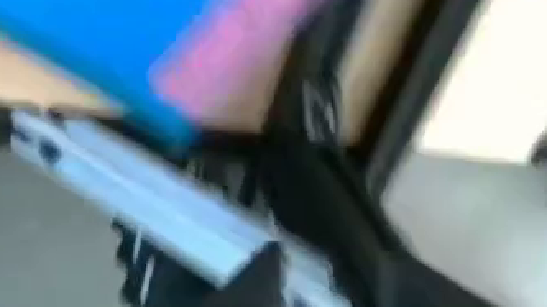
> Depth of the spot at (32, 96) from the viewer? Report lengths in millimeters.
212
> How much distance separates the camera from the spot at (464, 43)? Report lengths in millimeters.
239
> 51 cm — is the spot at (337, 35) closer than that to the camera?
yes
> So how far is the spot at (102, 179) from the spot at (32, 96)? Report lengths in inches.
1.7
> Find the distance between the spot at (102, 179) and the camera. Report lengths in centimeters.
20.6
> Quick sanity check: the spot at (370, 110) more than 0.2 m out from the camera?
yes
